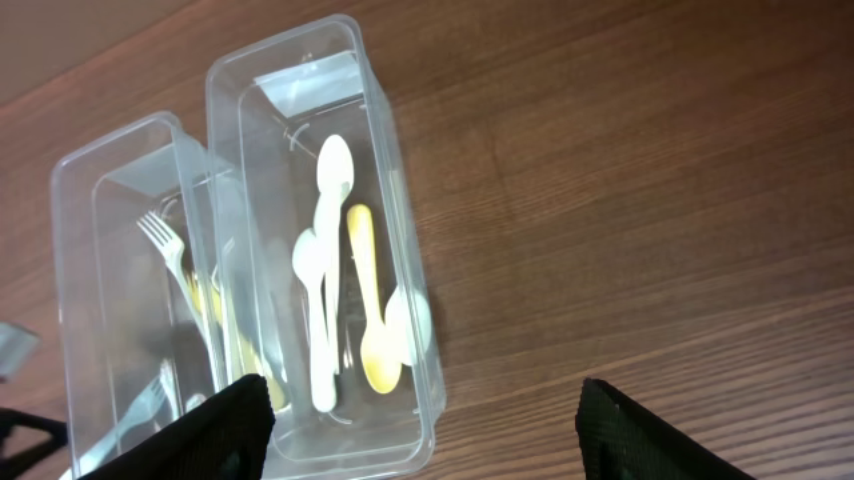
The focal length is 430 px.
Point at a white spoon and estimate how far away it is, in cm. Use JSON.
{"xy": [310, 255], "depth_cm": 39.0}
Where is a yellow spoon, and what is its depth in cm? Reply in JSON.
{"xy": [380, 362], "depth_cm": 34.9}
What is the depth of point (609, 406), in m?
0.08
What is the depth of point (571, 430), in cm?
31.9
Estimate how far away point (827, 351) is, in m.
0.29
